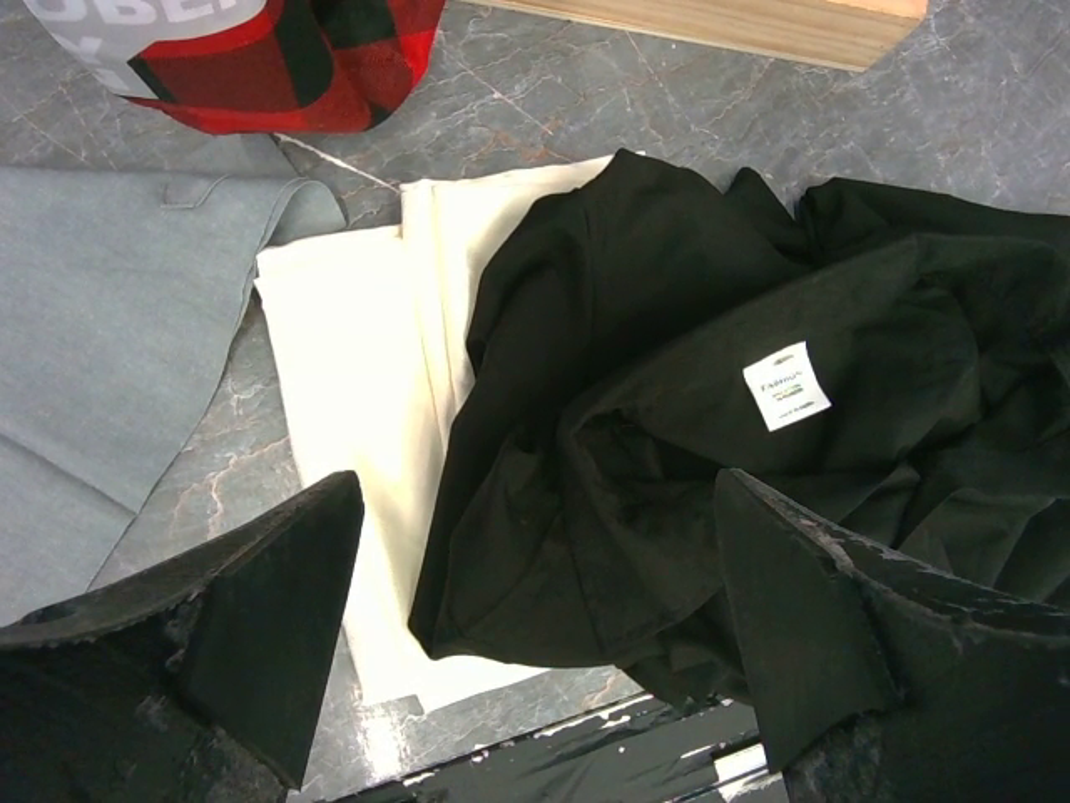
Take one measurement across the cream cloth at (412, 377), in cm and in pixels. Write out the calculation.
Physical size ≈ 25.6 cm
Edges: (371, 705), (438, 180)
Size in the image = sqrt((438 - 371)^2 + (705 - 180)^2) = 529 px
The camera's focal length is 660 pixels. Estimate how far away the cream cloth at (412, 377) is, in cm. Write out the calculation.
Depth = focal length * physical size / size in the image = 660 * 25.6 / 529 = 31.9 cm
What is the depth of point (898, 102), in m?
0.395
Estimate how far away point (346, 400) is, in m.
0.314
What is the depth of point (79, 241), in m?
0.302
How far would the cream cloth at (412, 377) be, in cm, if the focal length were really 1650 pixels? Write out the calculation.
Depth = focal length * physical size / size in the image = 1650 * 25.6 / 529 = 79.8 cm
